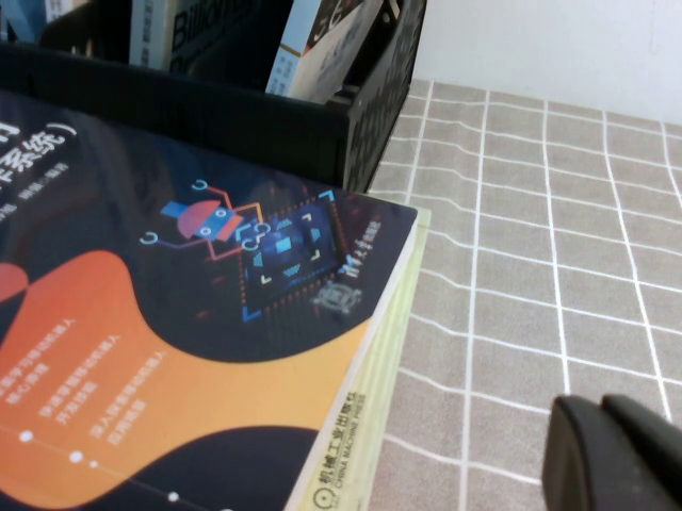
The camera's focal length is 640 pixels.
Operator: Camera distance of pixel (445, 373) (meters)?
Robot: 0.327 m.
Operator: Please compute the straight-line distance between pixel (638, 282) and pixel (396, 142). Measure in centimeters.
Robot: I get 20.1 cm.
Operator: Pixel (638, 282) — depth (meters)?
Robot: 0.401 m or so.
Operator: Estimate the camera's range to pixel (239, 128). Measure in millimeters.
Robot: The camera is 318 mm from pixel (239, 128).
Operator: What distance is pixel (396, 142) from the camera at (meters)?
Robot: Close to 0.498 m.
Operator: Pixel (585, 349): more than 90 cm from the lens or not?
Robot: No.
